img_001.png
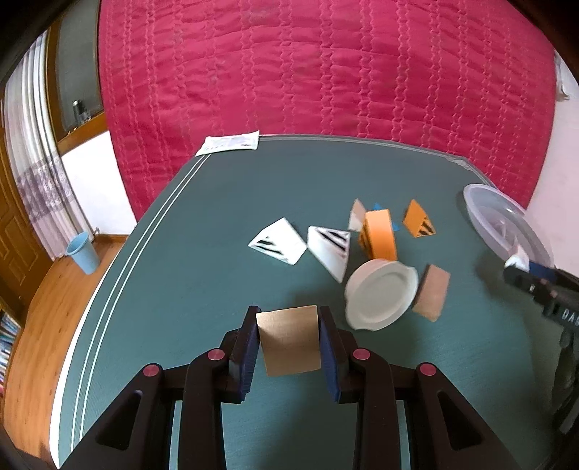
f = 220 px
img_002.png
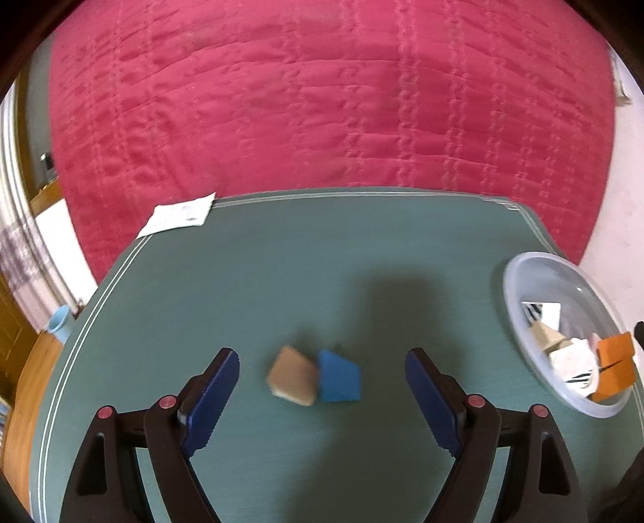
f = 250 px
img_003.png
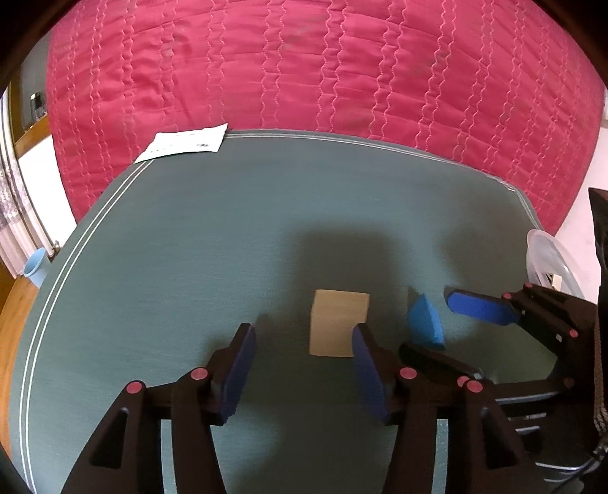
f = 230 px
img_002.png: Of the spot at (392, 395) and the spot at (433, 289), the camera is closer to the spot at (392, 395).
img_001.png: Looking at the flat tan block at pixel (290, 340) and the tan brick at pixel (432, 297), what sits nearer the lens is the flat tan block.
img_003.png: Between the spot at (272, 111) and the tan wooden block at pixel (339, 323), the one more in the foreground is the tan wooden block at pixel (339, 323).
